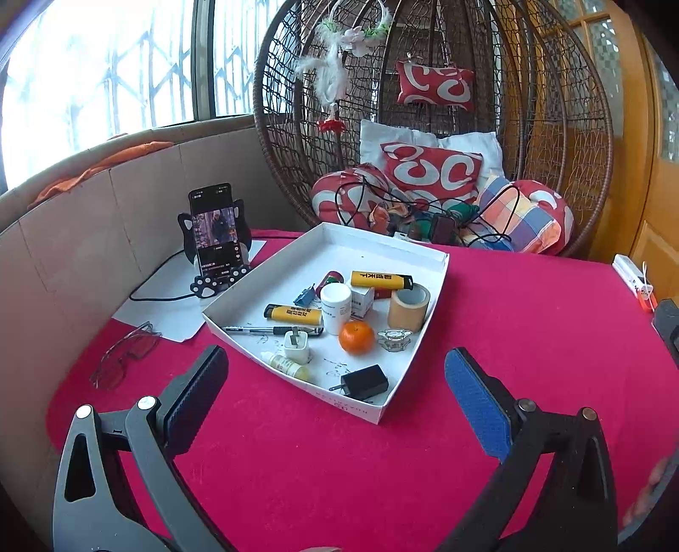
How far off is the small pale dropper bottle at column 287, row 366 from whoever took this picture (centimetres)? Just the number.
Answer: 26.4
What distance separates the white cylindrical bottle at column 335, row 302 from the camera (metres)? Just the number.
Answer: 0.291
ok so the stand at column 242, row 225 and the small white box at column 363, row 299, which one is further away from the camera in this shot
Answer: stand
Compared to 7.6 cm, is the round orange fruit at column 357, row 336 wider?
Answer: No
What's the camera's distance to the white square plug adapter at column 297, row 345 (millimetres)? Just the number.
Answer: 279
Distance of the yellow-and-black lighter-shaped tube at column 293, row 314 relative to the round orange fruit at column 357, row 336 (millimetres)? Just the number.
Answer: 96
